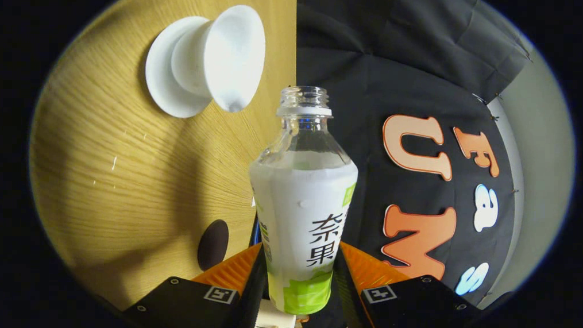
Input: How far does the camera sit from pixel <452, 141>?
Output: 55.8 cm
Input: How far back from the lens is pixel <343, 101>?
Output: 65.5 cm
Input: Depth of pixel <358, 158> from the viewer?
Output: 57.5 cm
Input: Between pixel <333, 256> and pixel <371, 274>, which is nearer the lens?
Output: pixel <371, 274>
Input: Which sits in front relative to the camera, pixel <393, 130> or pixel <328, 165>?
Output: pixel <328, 165>
